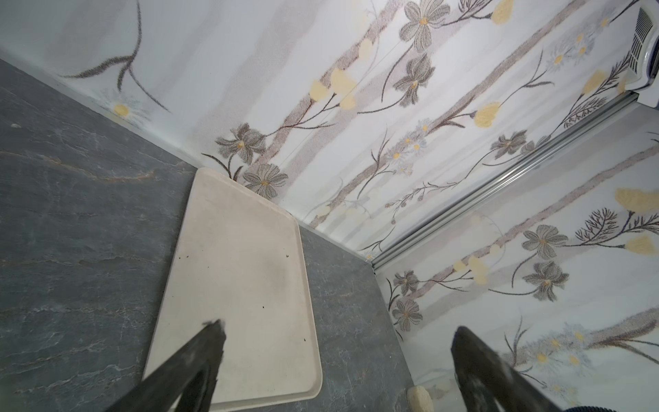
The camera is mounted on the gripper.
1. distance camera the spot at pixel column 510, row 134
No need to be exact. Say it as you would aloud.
Seventy-one centimetres
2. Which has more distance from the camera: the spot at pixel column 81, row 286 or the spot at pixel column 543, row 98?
The spot at pixel column 543, row 98
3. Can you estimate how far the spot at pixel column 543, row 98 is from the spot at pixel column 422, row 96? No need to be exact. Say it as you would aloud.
Thirty-nine centimetres
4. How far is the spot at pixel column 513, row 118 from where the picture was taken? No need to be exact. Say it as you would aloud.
Sixty-seven centimetres
